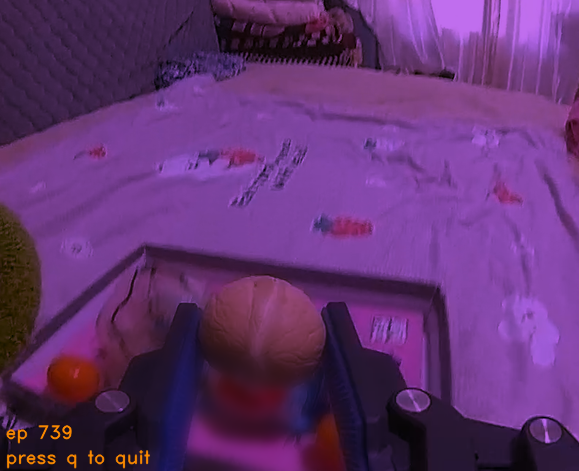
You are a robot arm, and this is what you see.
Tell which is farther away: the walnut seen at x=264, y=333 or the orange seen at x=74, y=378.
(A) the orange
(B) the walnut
A
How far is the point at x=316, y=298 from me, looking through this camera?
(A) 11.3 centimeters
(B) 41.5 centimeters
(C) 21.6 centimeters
B
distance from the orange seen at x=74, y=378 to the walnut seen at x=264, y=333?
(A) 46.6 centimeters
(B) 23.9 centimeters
B
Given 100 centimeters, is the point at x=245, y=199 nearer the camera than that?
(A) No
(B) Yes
B
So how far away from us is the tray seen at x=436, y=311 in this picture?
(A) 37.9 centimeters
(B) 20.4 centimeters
A
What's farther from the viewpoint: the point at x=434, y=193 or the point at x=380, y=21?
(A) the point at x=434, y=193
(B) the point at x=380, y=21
B
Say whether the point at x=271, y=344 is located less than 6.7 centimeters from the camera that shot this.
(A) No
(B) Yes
A
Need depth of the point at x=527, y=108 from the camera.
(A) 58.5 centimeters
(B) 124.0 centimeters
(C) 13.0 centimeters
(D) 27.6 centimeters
B
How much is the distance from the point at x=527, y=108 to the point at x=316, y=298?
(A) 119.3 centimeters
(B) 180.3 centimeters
A
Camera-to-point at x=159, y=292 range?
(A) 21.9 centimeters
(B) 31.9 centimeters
B
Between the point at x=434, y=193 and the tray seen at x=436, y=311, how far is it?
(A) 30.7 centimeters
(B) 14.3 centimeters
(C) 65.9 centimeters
A
